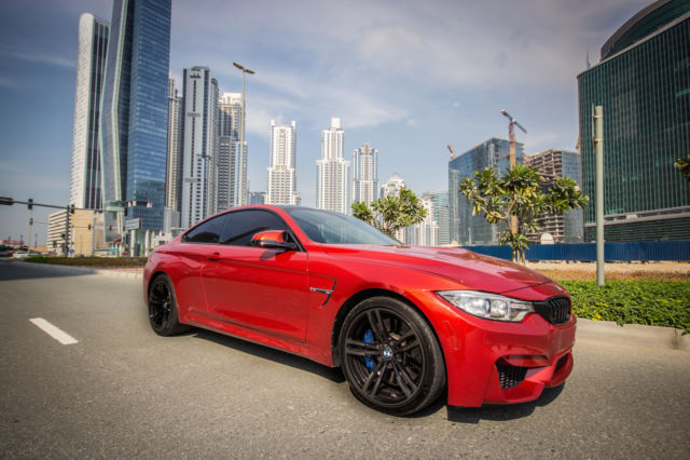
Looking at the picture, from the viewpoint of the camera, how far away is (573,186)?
1766 cm

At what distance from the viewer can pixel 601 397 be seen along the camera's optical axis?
2.47 m

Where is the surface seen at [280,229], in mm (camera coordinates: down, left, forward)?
(-5, 547, 3078)

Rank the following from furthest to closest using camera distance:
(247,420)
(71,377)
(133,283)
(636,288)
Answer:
(133,283)
(636,288)
(71,377)
(247,420)

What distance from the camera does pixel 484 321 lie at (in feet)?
6.27

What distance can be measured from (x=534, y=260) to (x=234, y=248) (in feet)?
135

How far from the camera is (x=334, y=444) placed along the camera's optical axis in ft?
6.01

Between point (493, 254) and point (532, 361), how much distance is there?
38.3m

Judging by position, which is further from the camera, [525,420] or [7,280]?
[7,280]

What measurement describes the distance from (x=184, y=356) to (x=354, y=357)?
182 cm

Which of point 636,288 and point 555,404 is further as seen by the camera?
point 636,288

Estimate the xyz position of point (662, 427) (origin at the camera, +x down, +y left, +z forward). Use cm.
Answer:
(111, -180, 205)

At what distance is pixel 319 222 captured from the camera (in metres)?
3.18

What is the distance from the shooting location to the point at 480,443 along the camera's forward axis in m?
1.85

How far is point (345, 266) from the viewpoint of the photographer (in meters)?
2.41

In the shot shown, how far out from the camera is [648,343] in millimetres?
3871

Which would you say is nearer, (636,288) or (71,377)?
(71,377)

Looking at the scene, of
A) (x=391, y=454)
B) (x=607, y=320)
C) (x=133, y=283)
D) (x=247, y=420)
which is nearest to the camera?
(x=391, y=454)

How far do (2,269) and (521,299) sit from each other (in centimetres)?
2505

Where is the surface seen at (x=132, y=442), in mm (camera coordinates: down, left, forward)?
(1073, 1079, 1830)

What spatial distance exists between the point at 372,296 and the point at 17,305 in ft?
23.6

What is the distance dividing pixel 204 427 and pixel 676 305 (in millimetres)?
5255

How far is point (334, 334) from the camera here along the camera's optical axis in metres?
2.40
